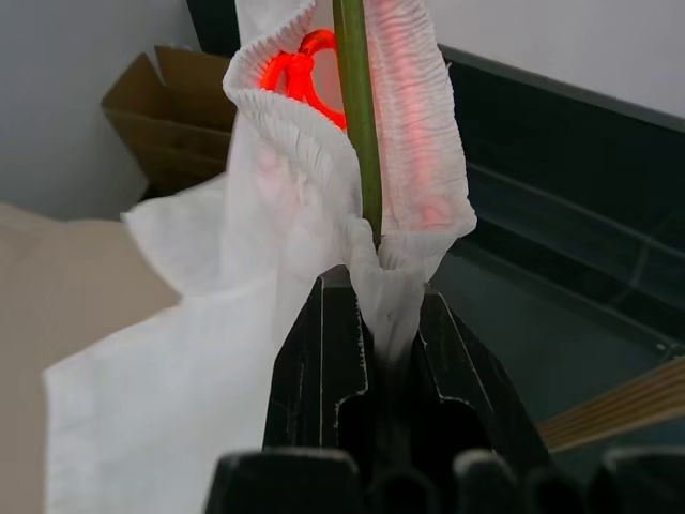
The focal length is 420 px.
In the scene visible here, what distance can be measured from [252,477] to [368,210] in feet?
0.165

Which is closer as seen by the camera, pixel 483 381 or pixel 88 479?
pixel 483 381

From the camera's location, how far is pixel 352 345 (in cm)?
6.3

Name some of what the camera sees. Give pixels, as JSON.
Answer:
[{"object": "cardboard box", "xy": [176, 112]}, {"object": "wire hanger", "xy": [358, 119]}]

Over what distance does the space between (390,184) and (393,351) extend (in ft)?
0.122

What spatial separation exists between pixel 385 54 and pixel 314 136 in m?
0.025

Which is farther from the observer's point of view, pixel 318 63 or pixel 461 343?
pixel 318 63

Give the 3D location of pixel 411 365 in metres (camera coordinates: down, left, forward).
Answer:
(0.018, -0.012, 0.066)

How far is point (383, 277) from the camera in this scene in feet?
0.223

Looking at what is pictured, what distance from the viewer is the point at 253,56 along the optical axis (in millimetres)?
117

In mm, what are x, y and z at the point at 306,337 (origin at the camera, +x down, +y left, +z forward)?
(13, 4, 65)

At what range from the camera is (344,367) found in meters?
0.060

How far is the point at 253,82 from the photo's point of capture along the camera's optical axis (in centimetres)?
11.8

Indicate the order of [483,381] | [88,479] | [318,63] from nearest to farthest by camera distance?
[483,381] < [318,63] < [88,479]

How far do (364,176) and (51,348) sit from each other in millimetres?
362

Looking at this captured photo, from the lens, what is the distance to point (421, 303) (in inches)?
2.67

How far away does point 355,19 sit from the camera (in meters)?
0.084

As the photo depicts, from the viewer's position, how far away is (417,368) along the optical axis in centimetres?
6.4
